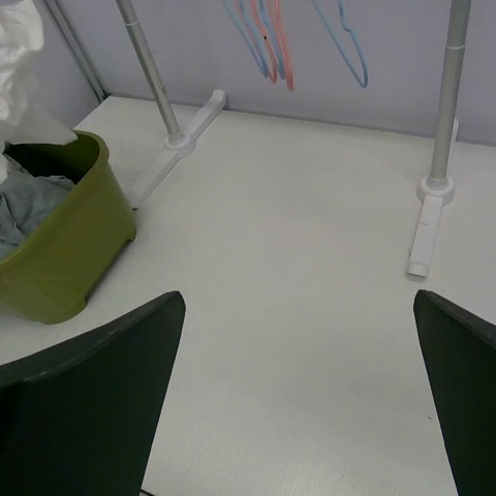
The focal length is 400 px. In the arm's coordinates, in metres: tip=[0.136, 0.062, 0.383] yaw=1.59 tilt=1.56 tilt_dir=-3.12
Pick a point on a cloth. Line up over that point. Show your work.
Cloth: at (6, 36)
Where the gripper would land: (333, 480)
Offset right in the picture ≈ -0.260 m
Offset up in the picture ≈ 0.289 m
Picture right, in the arm's axes = (cos(yaw), sin(yaw)) = (cos(1.59), sin(1.59)) = (-0.019, 1.000)
Picture up, in the arm's axes = (-sin(yaw), cos(yaw)) = (-1.000, -0.019)
Move = offset right * picture right + offset up * picture up = -0.260 * (-0.019, 1.000) + 0.289 * (-1.000, -0.019) = (-0.284, -0.265) m
Goal = tip + move = (0.136, 0.062) + (-0.284, -0.265) = (-0.148, -0.203) m
Length of the move = sqrt((-0.284)^2 + (-0.265)^2) = 0.388 m
Lined up before the move (within 0.02 m)? 0.388 >= 0.02, so no
